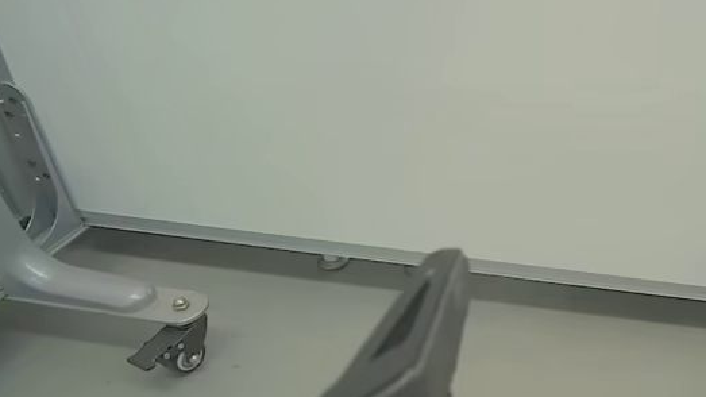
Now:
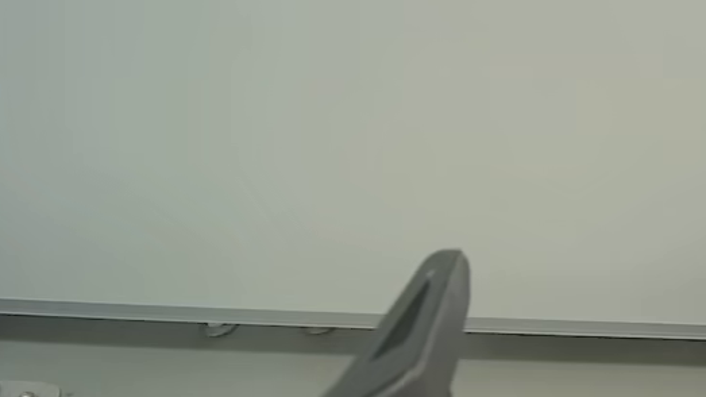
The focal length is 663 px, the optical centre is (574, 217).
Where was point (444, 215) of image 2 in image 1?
[549, 173]
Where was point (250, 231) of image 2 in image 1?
[377, 175]
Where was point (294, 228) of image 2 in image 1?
[416, 175]
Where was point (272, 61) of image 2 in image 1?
[417, 25]
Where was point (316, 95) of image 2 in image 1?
[451, 57]
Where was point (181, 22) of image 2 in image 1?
out of view
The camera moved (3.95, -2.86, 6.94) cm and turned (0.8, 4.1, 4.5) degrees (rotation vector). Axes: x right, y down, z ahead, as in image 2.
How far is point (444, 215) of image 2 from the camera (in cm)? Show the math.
Match in image 1: (549, 173)
Lens distortion: small
Without the rotation = (549, 173) rotated by (-0.8, -4.1, -4.5) degrees = (498, 186)
Shift in x = 498 - 444 = 54 px
Pixels from centre = 498 - 574 = -76 px
Depth = (focal length * move right - pixels from centre * move ahead) / shift = (663 * 3.95 - (-76) * 6.94) / 54 = (2618.85 - (-527.44)) / 54 = 3146.29 / 54 = 58.3 cm
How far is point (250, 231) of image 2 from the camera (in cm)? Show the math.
Match in image 1: (377, 175)
Lens distortion: small
Without the rotation = (377, 175) rotated by (-0.8, -4.1, -4.5) degrees = (322, 201)
Shift in x = 322 - 250 = 72 px
Pixels from centre = 322 - 574 = -252 px
Depth = (focal length * move right - pixels from centre * move ahead) / shift = (663 * 3.95 - (-252) * 6.94) / 72 = (2618.85 - (-1748.88)) / 72 = 4367.73 / 72 = 60.7 cm
